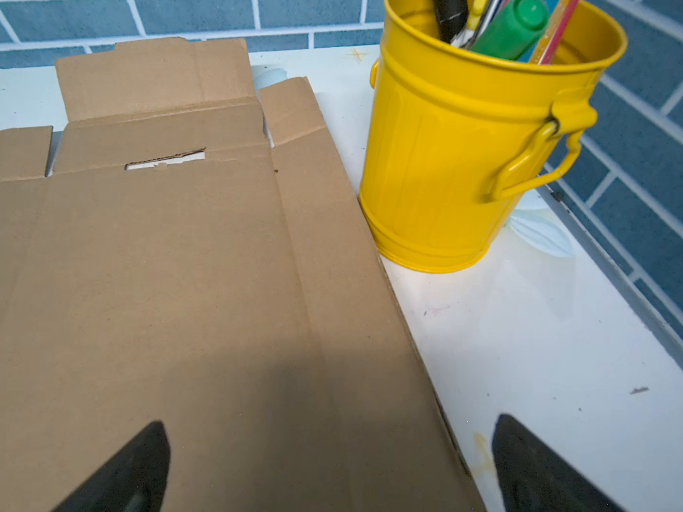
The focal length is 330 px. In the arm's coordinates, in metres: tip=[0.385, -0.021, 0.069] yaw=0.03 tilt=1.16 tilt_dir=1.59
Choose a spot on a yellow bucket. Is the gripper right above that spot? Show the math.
Yellow bucket: at (455, 155)
Where the gripper would land: (320, 466)
Offset right in the picture ≈ 0.057 m
Offset up in the picture ≈ 0.096 m
Picture right, in the arm's axes = (cos(yaw), sin(yaw)) = (cos(0.03), sin(0.03)) = (1.000, 0.030)
Picture up, in the arm's axes = (-sin(yaw), cos(yaw)) = (-0.030, 1.000)
Move = offset right * picture right + offset up * picture up = 0.057 * (1.000, 0.030) + 0.096 * (-0.030, 1.000) = (0.054, 0.098) m
Goal = tip + move = (0.385, -0.021) + (0.054, 0.098) = (0.439, 0.077) m
Distance to move = sqrt(0.054^2 + 0.098^2) = 0.112 m
Lined up (within 0.02 m)? 0.112 >= 0.02, so no
